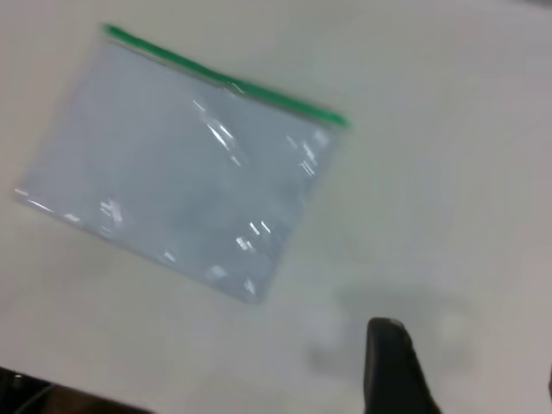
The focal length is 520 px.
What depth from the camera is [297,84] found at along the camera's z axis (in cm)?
61.9

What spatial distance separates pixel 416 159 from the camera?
0.596 meters

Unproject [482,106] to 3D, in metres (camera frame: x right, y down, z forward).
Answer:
(0.240, -0.119, 0.601)

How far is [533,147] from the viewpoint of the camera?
1.936 feet

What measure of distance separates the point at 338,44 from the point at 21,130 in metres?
0.392

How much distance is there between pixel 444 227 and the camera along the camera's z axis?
0.582 m

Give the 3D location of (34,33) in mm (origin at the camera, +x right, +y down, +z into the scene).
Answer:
(-293, -220, 653)

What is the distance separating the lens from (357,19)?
0.628 m

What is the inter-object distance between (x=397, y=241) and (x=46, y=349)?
1.335ft

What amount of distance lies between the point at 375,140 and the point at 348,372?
26.0 centimetres

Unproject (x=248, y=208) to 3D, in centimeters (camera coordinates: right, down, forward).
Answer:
(-2.6, -0.4, 59.8)

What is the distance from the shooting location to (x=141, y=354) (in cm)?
58.0

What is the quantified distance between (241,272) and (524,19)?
1.445ft

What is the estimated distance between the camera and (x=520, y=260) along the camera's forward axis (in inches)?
22.50

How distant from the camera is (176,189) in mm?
607

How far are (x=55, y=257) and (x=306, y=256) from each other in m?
0.286

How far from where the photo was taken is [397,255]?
0.580m

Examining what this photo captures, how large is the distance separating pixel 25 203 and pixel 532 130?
58.5 cm
